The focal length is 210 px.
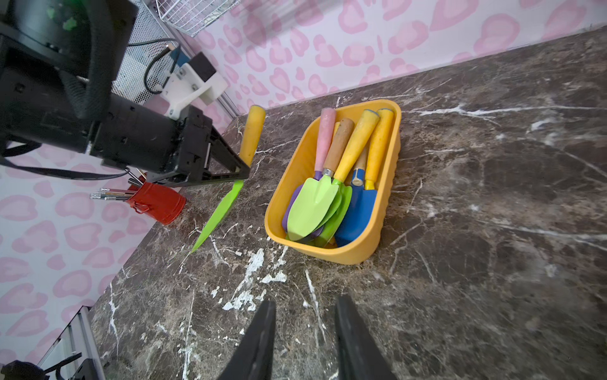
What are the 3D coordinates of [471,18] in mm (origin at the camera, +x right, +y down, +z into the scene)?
(297, -280, 369)

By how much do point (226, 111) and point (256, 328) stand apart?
0.887 m

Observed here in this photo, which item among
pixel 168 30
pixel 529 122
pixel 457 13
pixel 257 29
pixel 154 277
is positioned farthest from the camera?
pixel 168 30

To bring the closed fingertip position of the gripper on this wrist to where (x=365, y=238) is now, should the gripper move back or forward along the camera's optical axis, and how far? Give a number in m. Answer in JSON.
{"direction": "forward", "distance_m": 0.125}

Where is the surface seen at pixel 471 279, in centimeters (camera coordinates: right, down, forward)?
(17.0, 8.2, 21.0)

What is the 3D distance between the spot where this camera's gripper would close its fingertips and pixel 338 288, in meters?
0.192

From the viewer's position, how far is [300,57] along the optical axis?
56.3cm

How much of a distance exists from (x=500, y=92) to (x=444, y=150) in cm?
11.8

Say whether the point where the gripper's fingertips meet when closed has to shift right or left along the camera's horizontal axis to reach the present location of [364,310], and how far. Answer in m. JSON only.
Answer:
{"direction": "right", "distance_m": 0.071}

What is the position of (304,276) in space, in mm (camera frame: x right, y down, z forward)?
(5, 114, 303)

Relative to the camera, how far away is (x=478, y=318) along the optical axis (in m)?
0.193

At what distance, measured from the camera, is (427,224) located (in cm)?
26.0

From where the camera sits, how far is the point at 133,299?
1.580 feet

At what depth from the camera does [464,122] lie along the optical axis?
314 mm

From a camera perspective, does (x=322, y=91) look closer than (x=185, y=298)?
No

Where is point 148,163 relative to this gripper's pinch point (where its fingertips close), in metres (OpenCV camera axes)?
(-0.146, -0.074, 0.106)

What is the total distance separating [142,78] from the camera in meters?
0.556

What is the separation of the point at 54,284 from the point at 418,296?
82.3 centimetres

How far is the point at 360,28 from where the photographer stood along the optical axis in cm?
45.3

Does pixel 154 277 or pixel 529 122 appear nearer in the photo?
pixel 529 122

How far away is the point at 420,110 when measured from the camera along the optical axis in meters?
0.372

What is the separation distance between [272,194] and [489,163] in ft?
1.144

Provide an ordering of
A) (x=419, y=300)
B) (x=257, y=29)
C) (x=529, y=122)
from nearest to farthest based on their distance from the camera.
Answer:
1. (x=419, y=300)
2. (x=529, y=122)
3. (x=257, y=29)

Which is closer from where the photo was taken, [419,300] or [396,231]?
[419,300]

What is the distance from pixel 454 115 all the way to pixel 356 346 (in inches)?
14.82

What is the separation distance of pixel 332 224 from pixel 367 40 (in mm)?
406

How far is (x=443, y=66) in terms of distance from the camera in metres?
0.427
